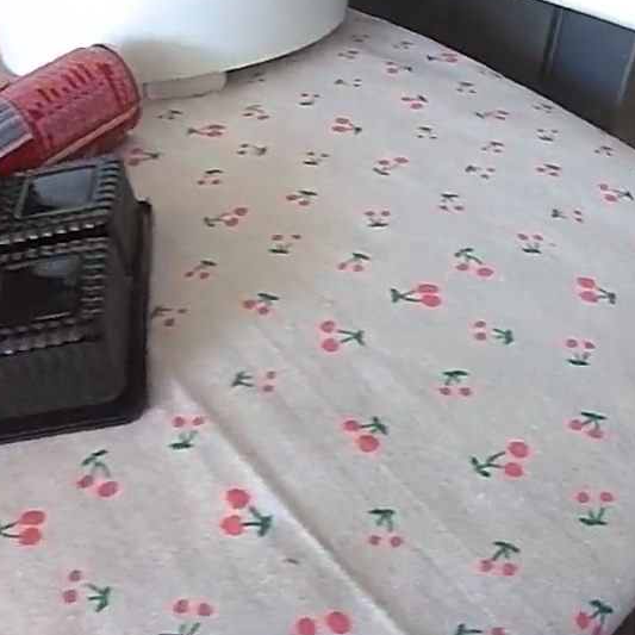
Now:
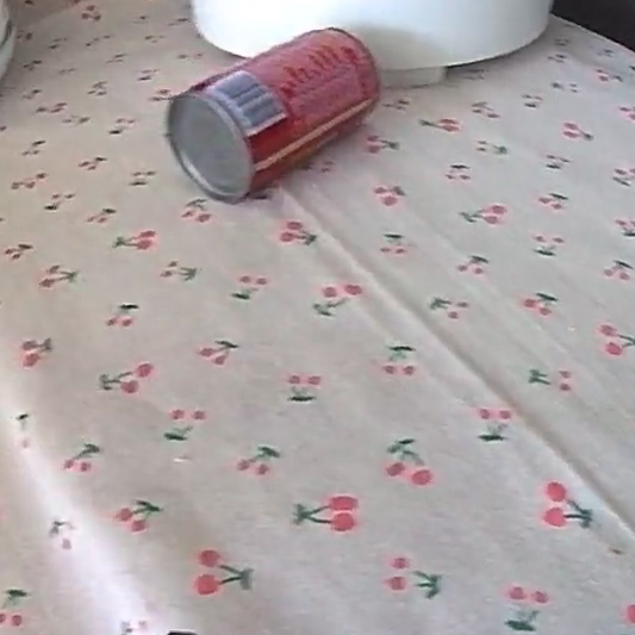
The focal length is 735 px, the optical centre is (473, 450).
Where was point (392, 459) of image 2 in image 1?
[84, 471]
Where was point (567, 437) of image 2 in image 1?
[260, 441]
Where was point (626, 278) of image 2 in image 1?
[361, 270]
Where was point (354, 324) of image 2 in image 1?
hidden
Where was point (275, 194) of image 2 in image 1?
hidden
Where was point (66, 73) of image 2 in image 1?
out of view
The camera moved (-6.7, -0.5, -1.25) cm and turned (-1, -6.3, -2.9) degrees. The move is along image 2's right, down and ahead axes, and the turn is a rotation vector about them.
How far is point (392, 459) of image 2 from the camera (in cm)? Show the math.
Same point in image 1: (84, 471)
Lens distortion: too large to triangulate
Estimated depth: about 21.4 cm
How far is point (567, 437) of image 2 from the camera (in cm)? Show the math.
Same point in image 1: (260, 441)
Lens distortion: too large to triangulate
Estimated depth: about 22.4 cm
